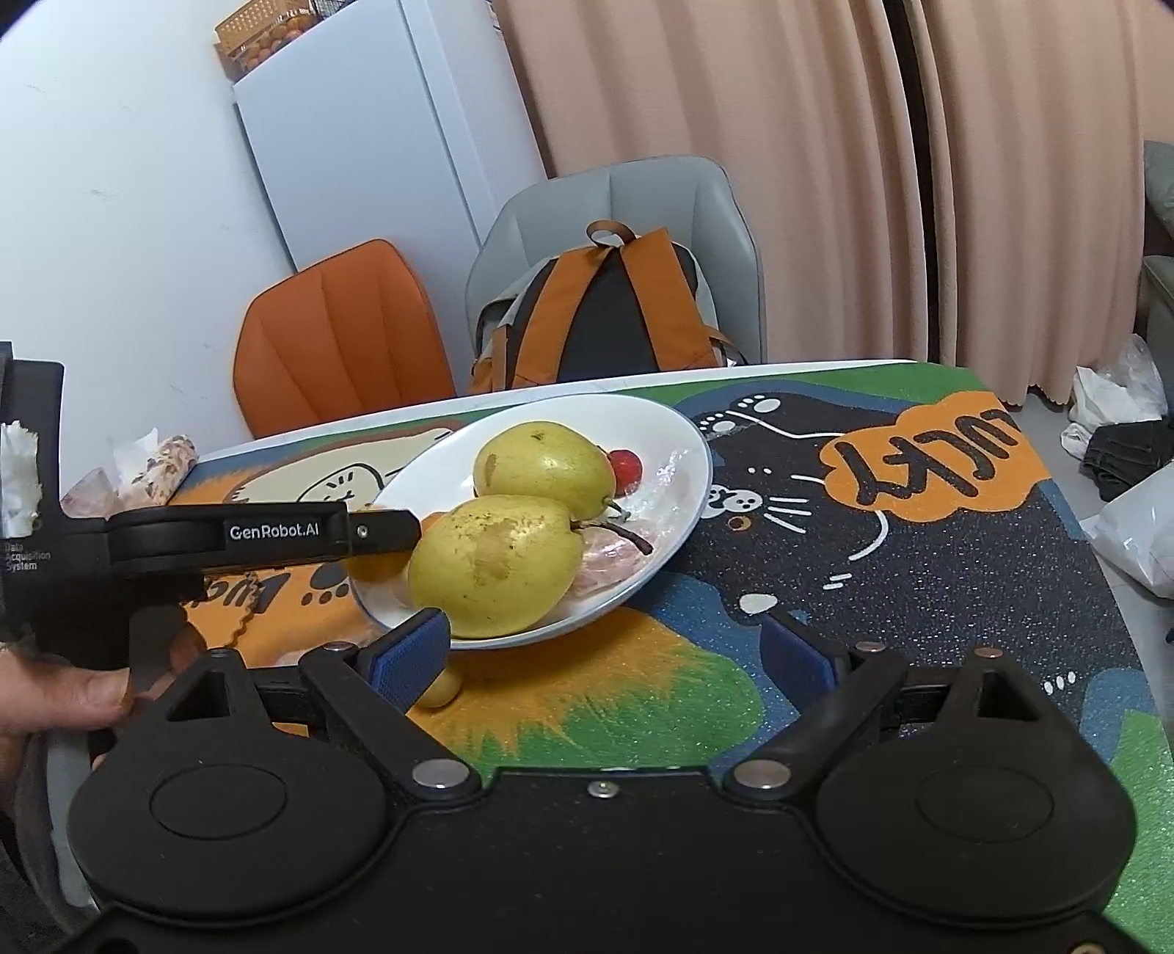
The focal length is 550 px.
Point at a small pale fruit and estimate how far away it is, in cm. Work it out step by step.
Location: (540, 459)
Endpoints: (481, 449), (615, 484)
Size in the image = sqrt((615 - 481)^2 + (484 - 449)^2) = 138 px
Real size ≈ 7.4 cm
Distance from the camera = focal length * real size / size in the image = 550 * 7.4 / 138 = 29.5 cm
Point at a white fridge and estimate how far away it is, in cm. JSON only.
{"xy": [389, 124], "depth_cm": 86.2}
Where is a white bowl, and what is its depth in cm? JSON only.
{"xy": [670, 494], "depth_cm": 28.6}
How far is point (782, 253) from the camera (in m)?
1.307
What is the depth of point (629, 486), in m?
0.310
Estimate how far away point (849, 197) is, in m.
1.186
